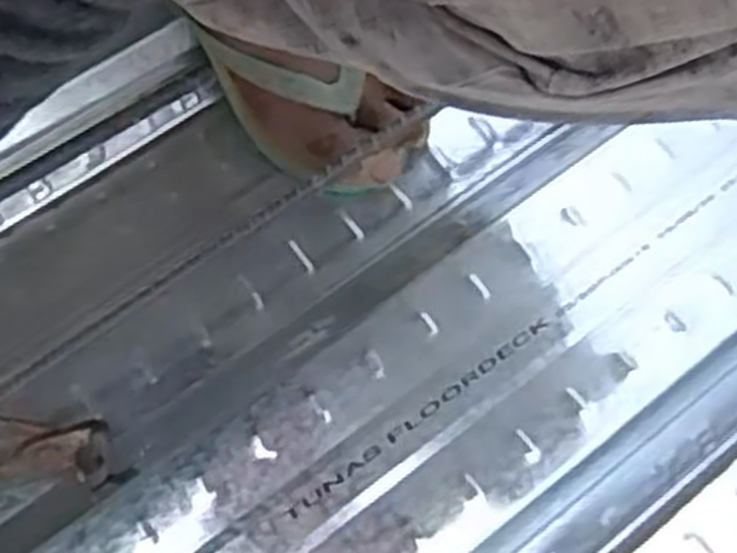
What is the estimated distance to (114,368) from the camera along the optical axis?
0.569 m

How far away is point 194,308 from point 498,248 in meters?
0.173

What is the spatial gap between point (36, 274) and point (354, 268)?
18.4 centimetres

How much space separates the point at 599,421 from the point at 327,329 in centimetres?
15.4

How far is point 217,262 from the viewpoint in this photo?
594 millimetres

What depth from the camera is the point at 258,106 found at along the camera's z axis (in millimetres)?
590

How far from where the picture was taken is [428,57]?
29.1cm

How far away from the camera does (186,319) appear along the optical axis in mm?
579

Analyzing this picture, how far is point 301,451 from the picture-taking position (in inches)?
19.91

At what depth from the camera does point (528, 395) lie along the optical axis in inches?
20.28

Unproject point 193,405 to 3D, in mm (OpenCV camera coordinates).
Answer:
(-94, 67, 562)

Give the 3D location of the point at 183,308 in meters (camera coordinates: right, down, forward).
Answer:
(-0.104, 0.017, 0.584)

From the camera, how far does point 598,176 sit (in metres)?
0.559

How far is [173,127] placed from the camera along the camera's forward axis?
0.619 meters

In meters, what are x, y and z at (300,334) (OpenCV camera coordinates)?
(-0.038, 0.030, 0.577)
